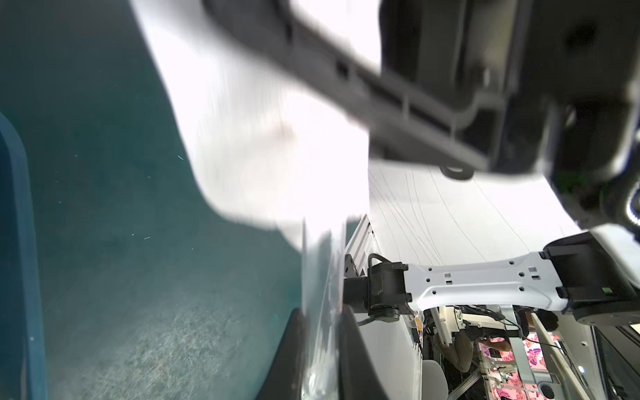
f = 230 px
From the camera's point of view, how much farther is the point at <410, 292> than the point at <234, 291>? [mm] 107
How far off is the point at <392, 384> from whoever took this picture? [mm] 602
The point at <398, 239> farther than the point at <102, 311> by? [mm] 531
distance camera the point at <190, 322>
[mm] 238
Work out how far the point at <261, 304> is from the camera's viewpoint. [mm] 317
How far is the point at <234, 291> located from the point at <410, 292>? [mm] 280
